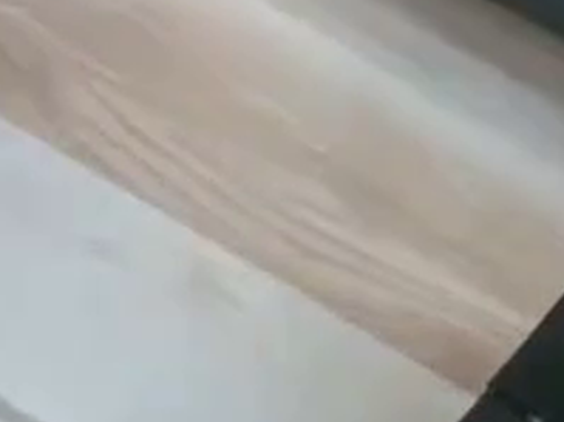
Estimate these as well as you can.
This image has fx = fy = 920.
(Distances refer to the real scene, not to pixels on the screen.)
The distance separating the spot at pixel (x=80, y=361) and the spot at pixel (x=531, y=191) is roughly nine centimetres.
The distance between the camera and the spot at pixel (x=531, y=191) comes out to sixteen centimetres.
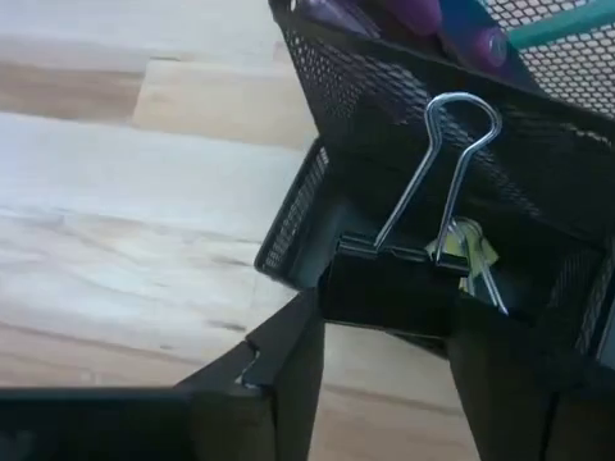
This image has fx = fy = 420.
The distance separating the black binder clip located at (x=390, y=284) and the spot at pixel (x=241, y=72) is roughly fifteen centimetres.
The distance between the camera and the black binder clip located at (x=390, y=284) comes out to ten centimetres.
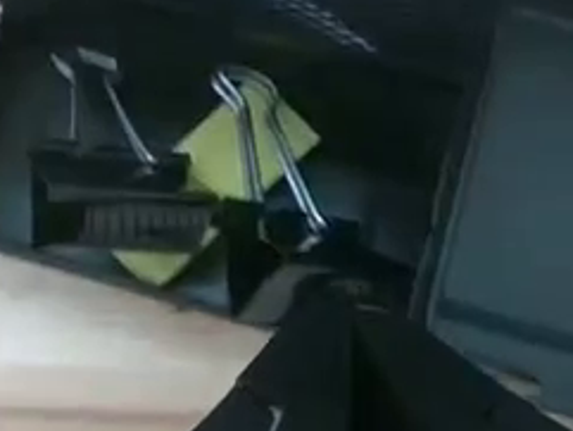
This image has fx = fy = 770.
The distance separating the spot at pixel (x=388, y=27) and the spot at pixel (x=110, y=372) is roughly nine centimetres.
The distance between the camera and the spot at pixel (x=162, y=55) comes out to eighteen centimetres.
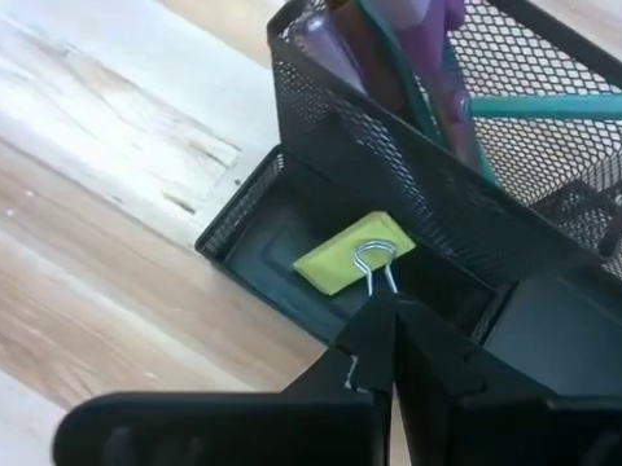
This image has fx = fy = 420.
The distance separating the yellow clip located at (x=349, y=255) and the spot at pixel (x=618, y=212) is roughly ten centimetres.
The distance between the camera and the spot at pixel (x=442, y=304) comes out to nineteen centimetres.
